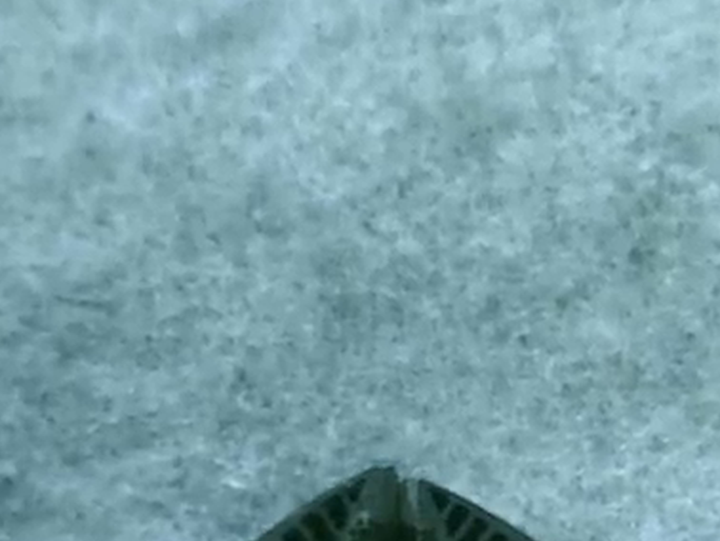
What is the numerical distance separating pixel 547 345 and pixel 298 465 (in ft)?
0.138

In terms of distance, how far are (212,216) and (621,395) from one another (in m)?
0.067

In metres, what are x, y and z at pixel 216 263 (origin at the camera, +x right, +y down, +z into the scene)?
(-0.021, -0.001, 0.135)

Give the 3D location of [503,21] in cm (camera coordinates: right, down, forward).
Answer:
(2.1, -3.6, 12.6)

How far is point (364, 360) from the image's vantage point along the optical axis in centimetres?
13.2

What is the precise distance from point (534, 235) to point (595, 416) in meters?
0.029

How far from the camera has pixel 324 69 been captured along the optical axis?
12.9 cm

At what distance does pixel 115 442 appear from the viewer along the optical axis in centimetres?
13.2

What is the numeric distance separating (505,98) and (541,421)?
4.9cm

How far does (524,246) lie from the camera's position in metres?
0.132

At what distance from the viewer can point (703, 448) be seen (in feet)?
0.393

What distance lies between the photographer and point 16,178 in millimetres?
137

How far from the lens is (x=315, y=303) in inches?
5.25

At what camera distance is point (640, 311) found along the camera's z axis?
126mm

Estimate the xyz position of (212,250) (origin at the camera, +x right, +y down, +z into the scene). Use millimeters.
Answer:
(-22, -3, 135)

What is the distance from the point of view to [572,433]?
0.414ft
